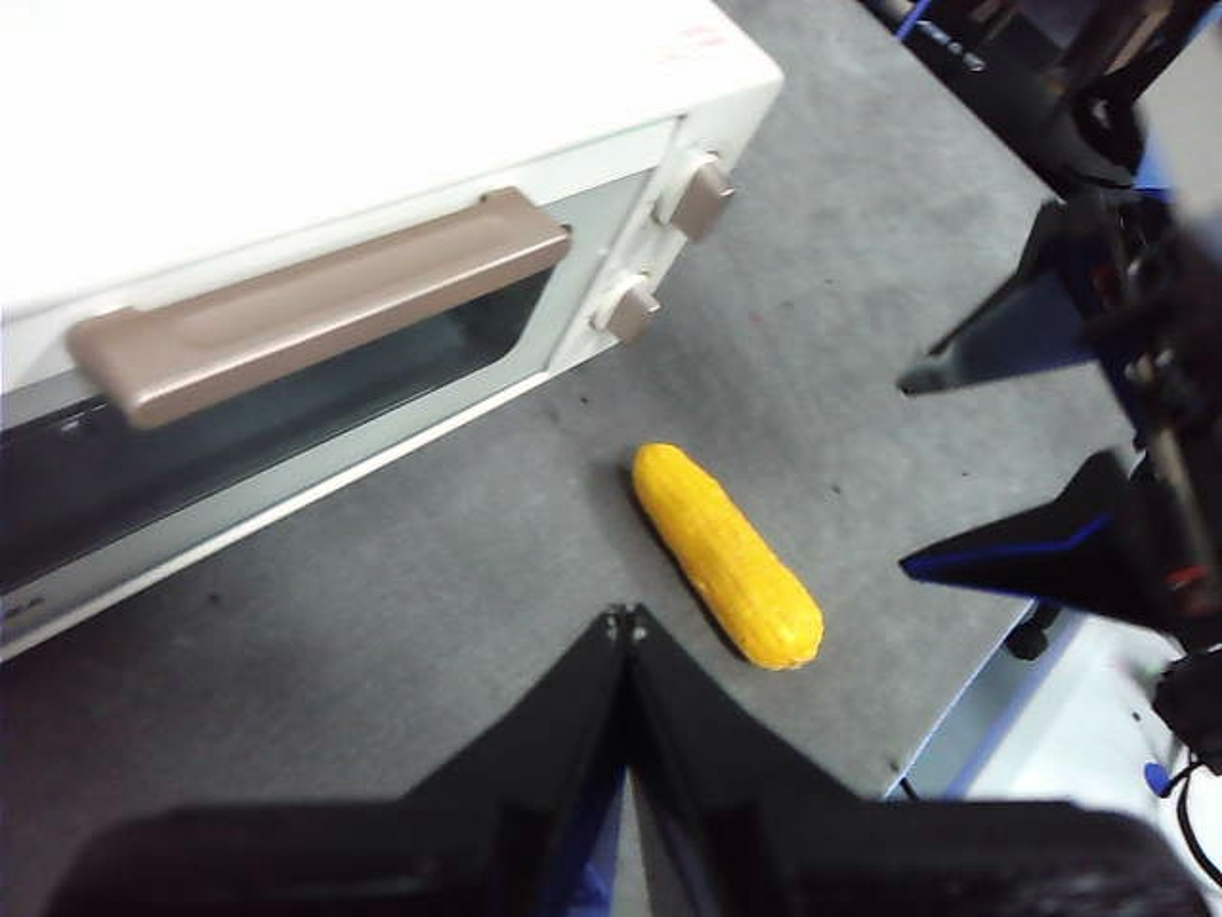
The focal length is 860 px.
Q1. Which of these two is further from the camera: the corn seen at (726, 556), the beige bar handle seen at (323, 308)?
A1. the corn

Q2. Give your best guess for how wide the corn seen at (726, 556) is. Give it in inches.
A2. 1.7 in

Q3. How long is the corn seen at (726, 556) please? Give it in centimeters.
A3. 13.8 cm

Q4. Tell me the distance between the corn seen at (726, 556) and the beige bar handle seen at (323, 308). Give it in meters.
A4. 0.261 m

